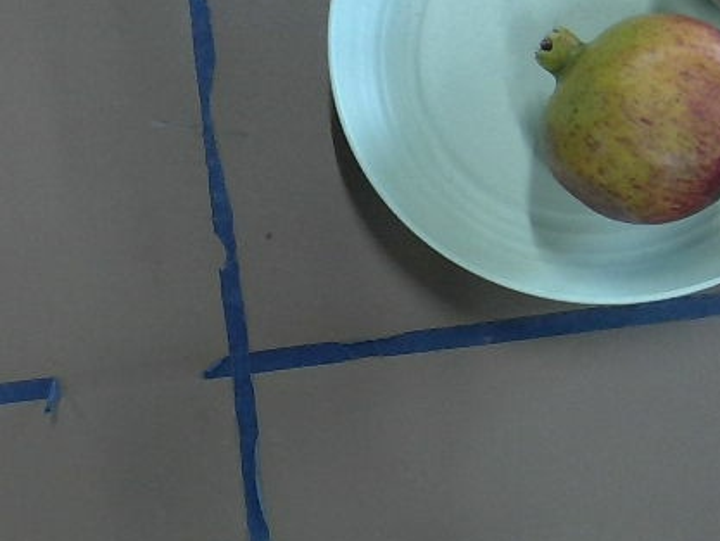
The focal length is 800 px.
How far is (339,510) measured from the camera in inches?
14.34

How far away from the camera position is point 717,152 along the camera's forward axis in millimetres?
293

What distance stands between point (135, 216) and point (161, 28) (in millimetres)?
91

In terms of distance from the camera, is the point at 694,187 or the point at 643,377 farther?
the point at 643,377

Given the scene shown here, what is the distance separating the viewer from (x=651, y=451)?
360mm

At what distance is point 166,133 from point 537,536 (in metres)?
0.251

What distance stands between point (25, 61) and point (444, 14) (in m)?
0.203

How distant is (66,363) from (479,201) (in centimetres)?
20.8

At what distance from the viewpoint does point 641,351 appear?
0.362 meters

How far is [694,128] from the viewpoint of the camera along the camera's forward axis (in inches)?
11.51

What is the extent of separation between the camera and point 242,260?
0.372 m

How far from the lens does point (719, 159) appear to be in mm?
293

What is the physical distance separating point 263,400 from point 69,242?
120mm

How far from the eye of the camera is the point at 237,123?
37.5 cm

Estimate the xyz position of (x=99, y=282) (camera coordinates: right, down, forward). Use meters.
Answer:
(-0.125, 0.006, 0.374)

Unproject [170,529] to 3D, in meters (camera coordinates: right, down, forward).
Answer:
(-0.089, 0.122, 0.367)

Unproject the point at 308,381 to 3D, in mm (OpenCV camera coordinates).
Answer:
(-24, 51, 368)

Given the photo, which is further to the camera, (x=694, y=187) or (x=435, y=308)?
(x=435, y=308)

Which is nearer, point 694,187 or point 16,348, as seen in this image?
point 694,187

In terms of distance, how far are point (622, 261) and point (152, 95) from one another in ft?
0.742

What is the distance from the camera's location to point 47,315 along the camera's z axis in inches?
14.75
